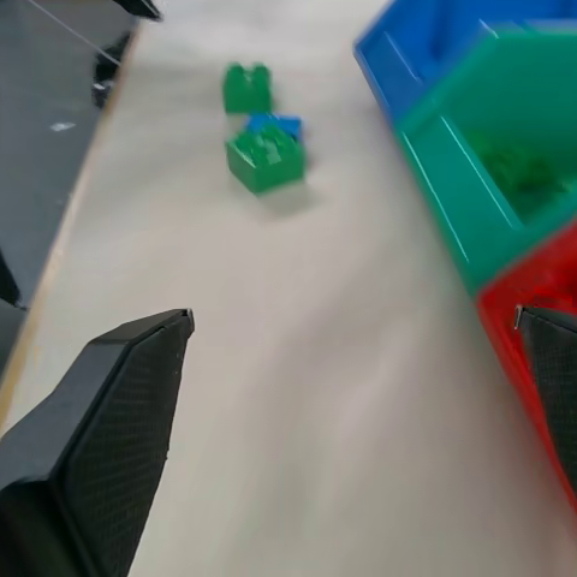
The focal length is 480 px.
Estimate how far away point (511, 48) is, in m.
0.22
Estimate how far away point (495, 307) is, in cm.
16.6
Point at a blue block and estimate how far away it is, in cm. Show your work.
Pixel: (289, 123)
Opposite edges: (249, 119), (301, 129)
Apparent size = sqrt((301 - 249)^2 + (129 - 119)^2) = 53 px
Real size: about 3.1 cm
Depth = focal length * real size / apparent size = 480 * 3.1 / 53 = 28.1 cm
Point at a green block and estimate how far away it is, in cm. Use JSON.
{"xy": [265, 159], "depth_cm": 24.9}
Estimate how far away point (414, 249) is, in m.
0.23
